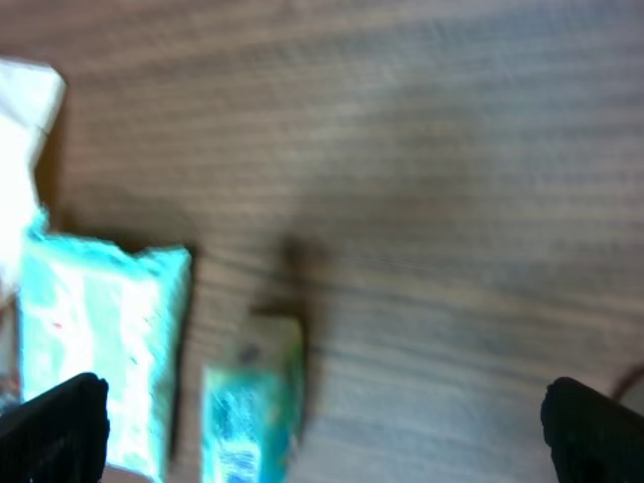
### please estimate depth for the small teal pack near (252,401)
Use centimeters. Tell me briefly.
Close to 14.7 centimetres.

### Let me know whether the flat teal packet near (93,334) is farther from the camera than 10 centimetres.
yes

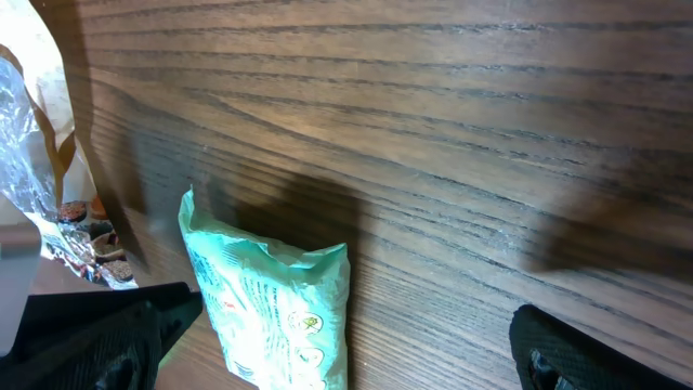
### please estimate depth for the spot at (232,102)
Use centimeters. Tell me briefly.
Close to 13.1 centimetres.

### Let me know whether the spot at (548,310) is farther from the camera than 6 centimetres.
yes

